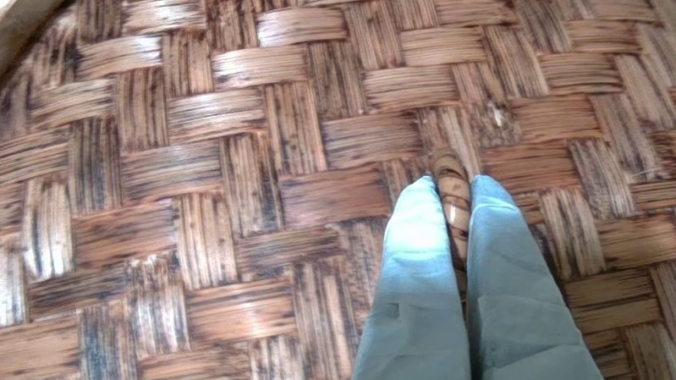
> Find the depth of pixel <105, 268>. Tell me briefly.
151 millimetres or so.
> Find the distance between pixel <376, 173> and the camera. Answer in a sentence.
It's 157 millimetres away.
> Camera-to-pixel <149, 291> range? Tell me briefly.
About 150 millimetres.
